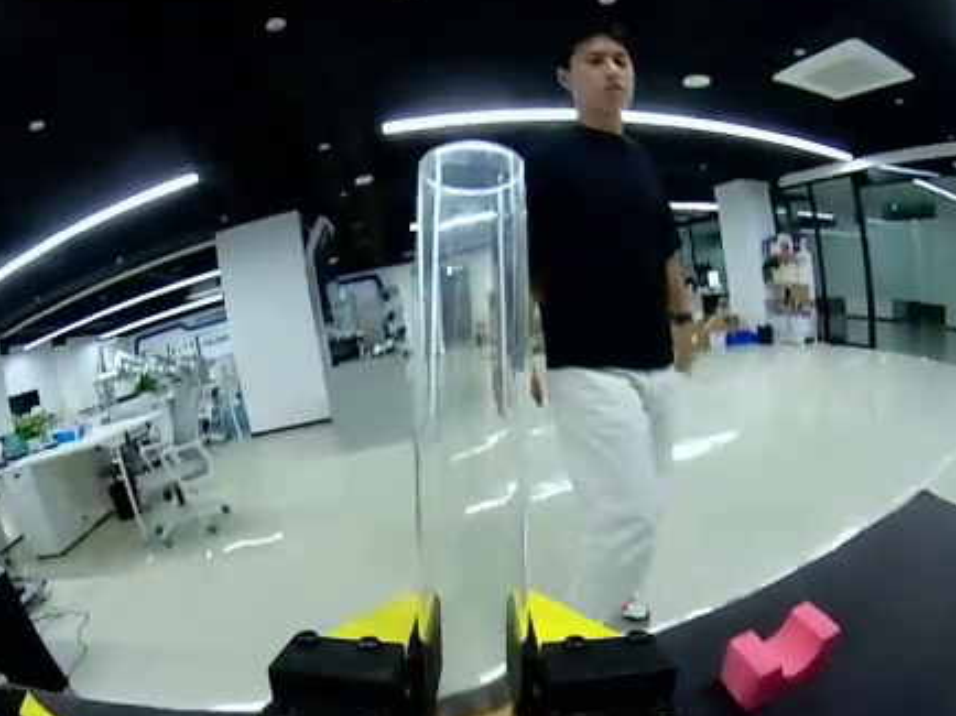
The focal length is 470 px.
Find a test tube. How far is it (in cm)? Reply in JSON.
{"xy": [474, 289], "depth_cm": 8.7}
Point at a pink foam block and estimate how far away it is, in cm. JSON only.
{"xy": [763, 668], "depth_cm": 22.6}
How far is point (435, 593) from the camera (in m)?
0.09
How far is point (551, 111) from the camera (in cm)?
332.1
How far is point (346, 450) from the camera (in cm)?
381.2
